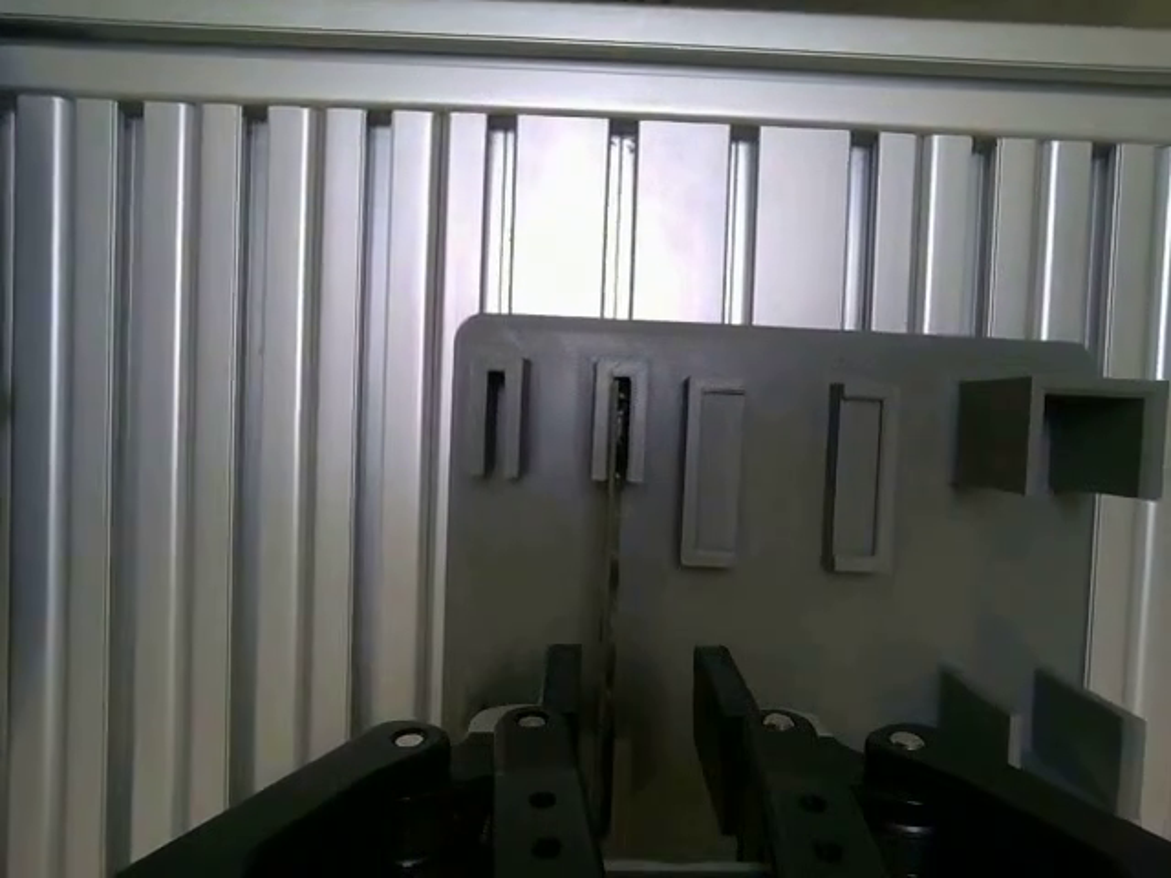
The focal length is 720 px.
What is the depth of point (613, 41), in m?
0.231
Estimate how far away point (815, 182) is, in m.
0.235
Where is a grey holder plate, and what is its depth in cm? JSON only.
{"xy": [802, 535], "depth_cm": 23.0}
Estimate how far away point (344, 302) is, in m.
0.234
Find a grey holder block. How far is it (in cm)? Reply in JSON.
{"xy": [864, 410], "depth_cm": 22.1}
